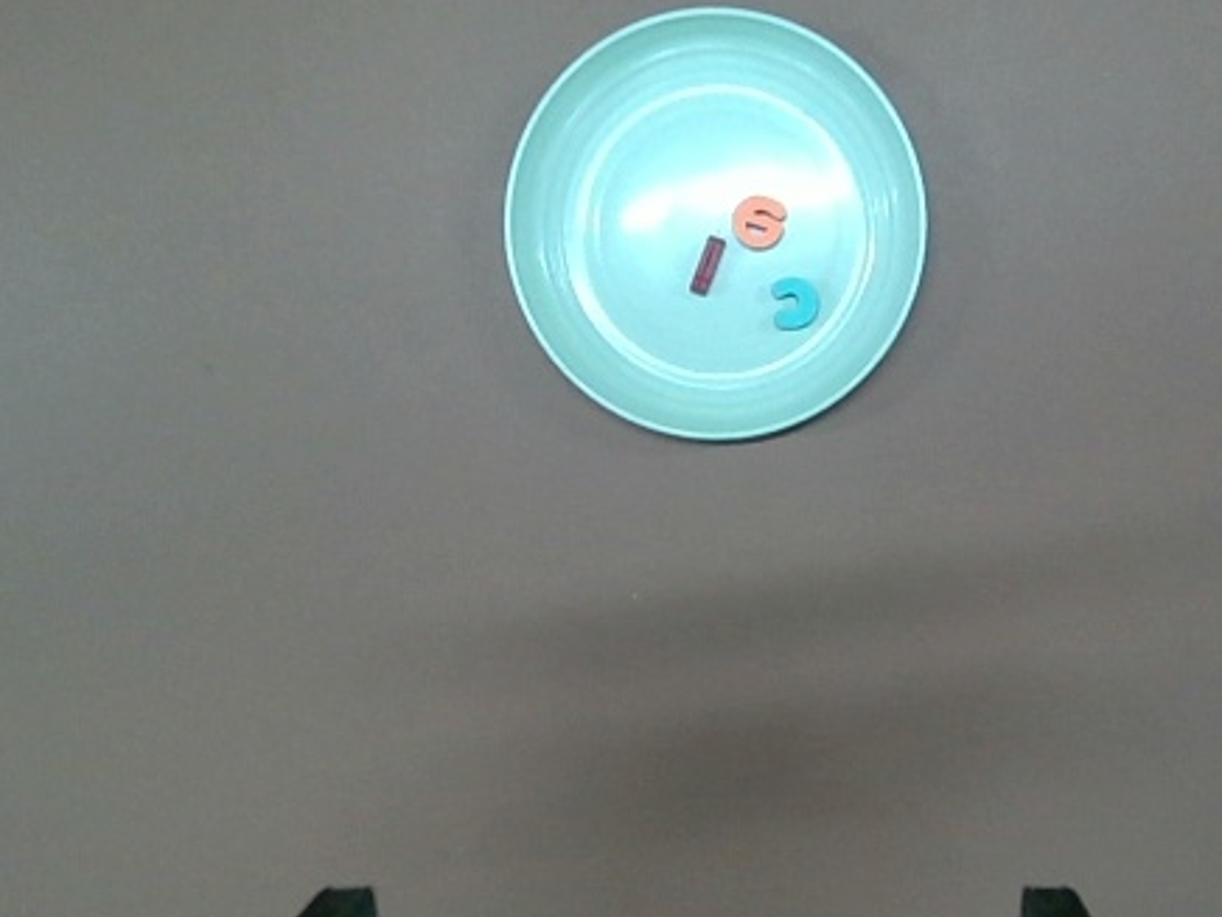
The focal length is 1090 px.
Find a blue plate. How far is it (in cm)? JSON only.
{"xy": [702, 110], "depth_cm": 51.5}
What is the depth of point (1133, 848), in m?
0.576
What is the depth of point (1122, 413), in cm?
54.5
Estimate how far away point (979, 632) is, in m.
0.560
